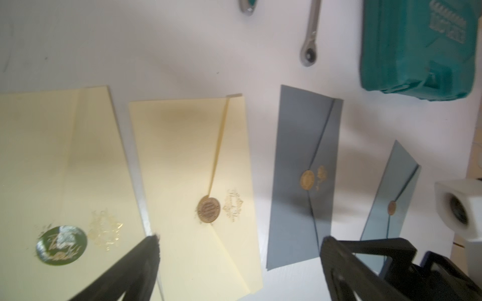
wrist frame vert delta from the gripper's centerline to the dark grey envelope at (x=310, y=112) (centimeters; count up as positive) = 2.9
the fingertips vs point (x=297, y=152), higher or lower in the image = lower
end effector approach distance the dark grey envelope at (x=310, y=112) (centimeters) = 16.1
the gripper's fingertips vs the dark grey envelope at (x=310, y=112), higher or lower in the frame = lower
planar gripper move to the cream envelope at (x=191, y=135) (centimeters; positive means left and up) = [4.9, 2.4]
